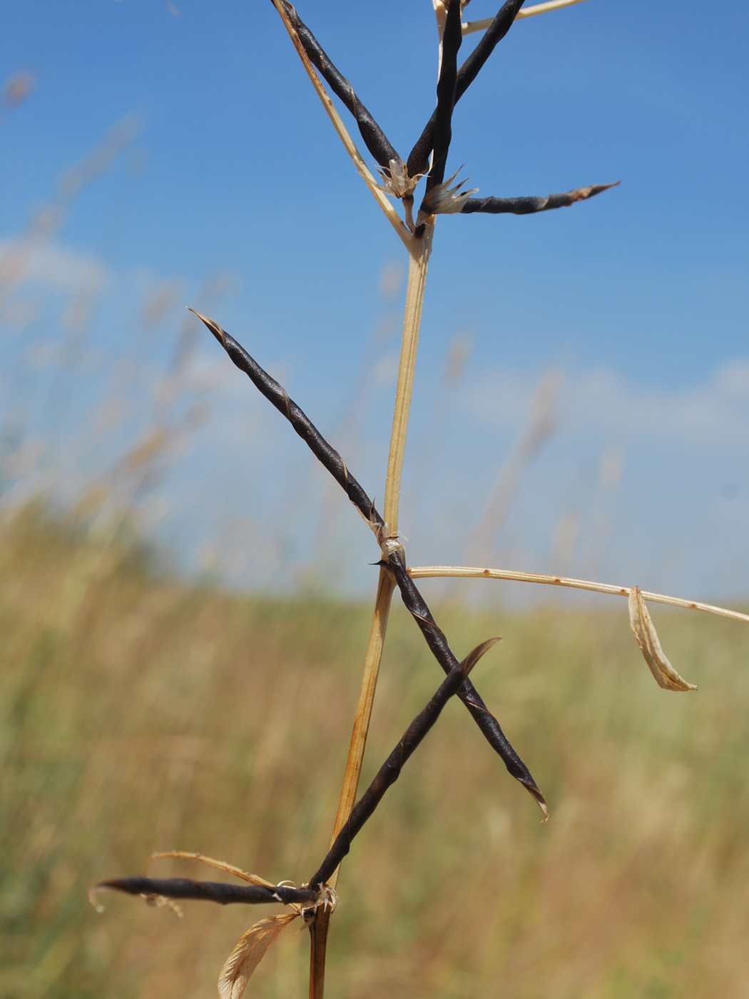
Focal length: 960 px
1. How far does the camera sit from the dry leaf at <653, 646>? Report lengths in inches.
6.1in
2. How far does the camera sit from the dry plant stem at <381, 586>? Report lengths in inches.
5.8in
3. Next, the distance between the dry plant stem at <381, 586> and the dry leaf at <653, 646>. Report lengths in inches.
1.8in
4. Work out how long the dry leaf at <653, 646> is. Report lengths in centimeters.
1.7cm
